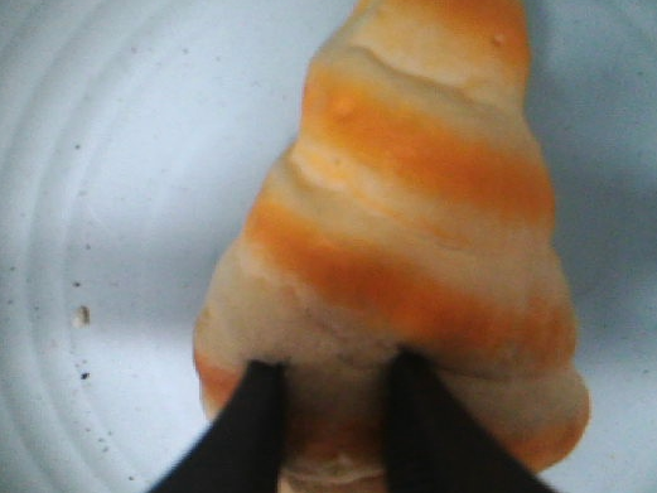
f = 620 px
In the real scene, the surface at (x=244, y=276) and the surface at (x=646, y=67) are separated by 4.0 inches, point to point.
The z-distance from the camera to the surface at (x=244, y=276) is 4.4 inches.
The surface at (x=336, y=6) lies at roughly 5.2 inches from the camera.
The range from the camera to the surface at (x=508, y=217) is 4.4 inches.
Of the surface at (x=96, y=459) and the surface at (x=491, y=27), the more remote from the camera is the surface at (x=96, y=459).
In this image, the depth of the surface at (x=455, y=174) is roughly 4.2 inches.
